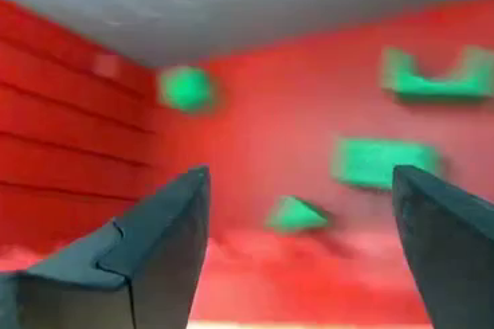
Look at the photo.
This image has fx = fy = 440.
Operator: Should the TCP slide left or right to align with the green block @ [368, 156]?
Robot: right
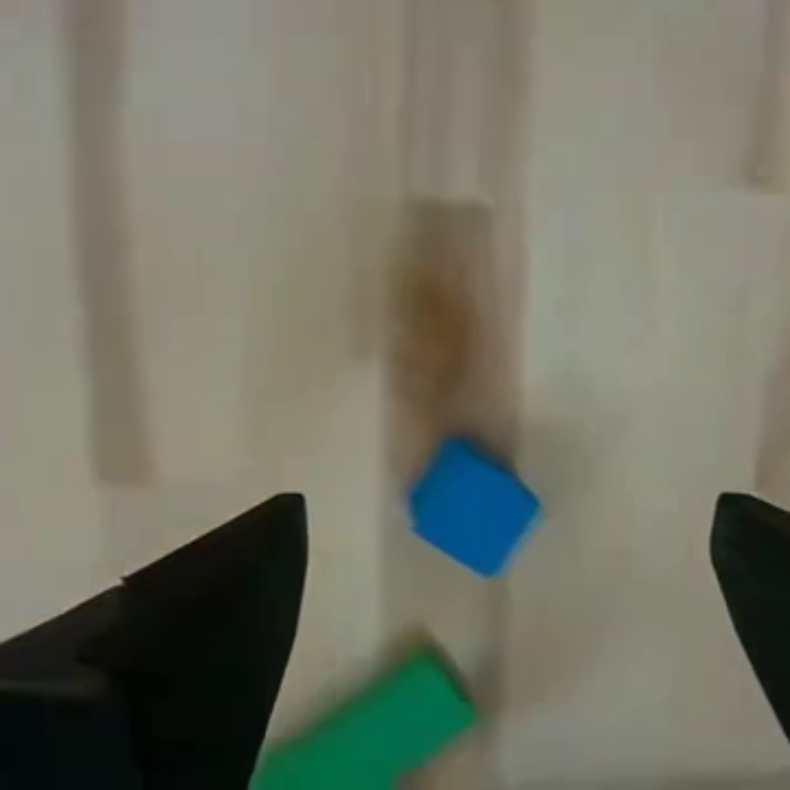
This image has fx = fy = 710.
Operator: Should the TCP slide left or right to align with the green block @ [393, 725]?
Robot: left
